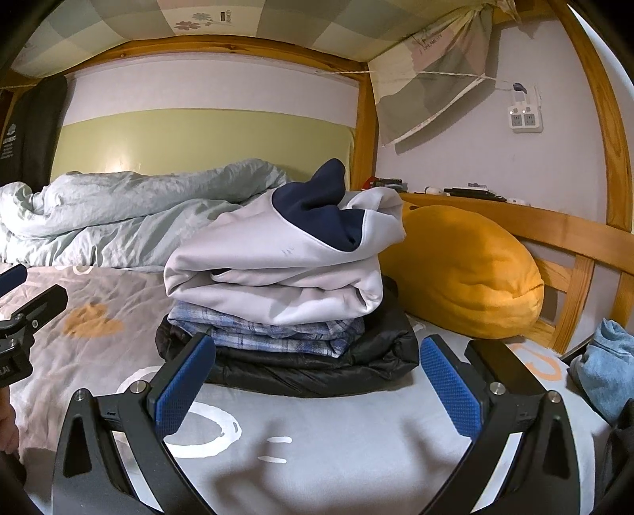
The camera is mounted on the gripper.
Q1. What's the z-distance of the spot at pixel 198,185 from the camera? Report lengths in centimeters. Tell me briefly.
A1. Roughly 60.7 cm.

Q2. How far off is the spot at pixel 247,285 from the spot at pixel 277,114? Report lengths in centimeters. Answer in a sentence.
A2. My estimate is 94.5 cm.

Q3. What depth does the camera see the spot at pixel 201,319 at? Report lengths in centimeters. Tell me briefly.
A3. Estimated at 20.1 cm.

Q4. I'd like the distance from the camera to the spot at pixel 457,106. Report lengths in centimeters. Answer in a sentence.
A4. That's 57.9 cm.

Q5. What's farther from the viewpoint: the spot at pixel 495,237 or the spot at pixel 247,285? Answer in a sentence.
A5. The spot at pixel 495,237 is deeper.

